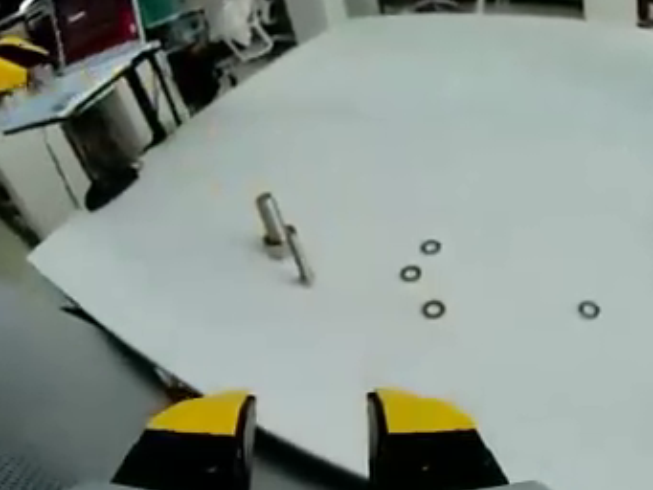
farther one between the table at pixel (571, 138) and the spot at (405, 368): The table at pixel (571, 138).
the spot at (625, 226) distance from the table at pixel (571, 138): 178 millimeters.
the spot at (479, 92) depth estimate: 606 millimeters.
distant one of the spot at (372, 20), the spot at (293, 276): The spot at (372, 20).
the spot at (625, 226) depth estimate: 333 millimeters.
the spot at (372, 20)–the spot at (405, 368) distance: 1180 millimeters.
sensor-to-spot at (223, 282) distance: 409 millimeters.
